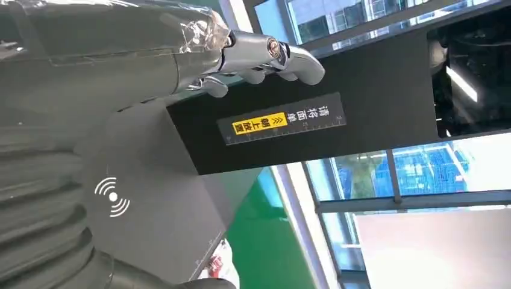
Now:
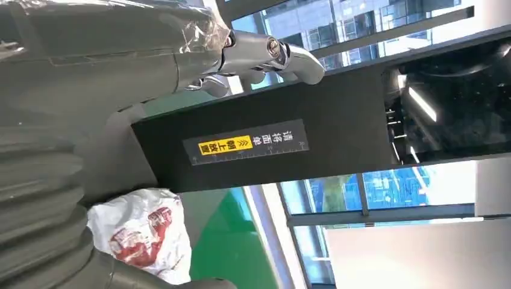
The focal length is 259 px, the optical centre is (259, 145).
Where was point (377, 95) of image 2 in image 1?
[422, 61]
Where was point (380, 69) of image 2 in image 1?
[424, 33]
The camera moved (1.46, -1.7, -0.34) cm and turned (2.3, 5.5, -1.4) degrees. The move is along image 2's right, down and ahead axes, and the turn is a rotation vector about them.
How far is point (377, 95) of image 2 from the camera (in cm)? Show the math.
In image 1: (422, 61)
Lens distortion: small
With the camera's turn undone = (422, 61) rotated by (-2.3, -5.5, 1.4) degrees = (389, 80)
Disparity in y = 80 - 95 = -15 px
Pixels from centre = 80 - 145 = -65 px
Depth = (focal length * move down - pixels from centre * move ahead) / disparity = (259 * (-1.7) - (-65) * (-0.34)) / (-15) = (-440.3 - 22.1) / (-15) = -462.4 / (-15) = 30.8 cm
